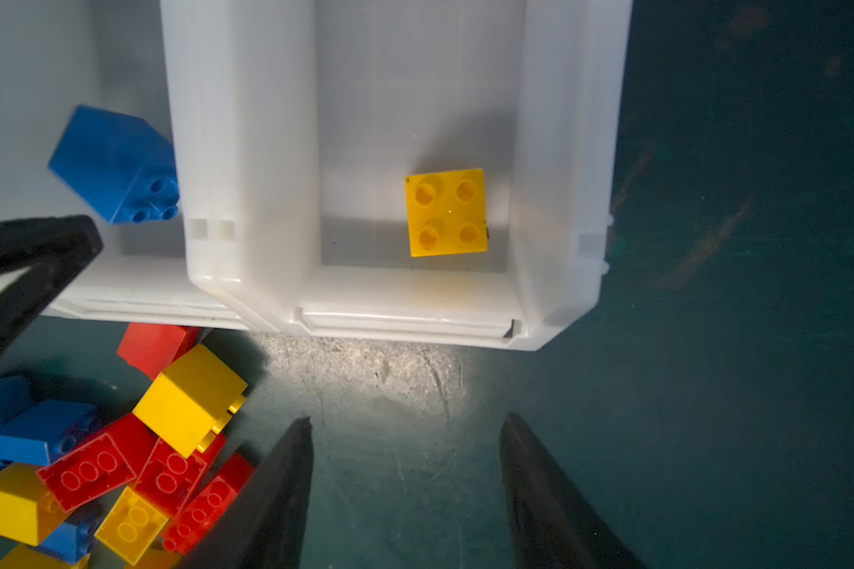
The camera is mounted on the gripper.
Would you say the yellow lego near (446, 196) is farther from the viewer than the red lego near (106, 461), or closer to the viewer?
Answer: closer
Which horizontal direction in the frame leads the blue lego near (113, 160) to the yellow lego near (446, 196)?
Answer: right
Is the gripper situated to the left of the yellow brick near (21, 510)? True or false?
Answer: false
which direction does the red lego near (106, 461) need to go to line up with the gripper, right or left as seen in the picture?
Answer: right
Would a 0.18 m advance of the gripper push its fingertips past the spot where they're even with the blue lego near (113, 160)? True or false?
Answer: true
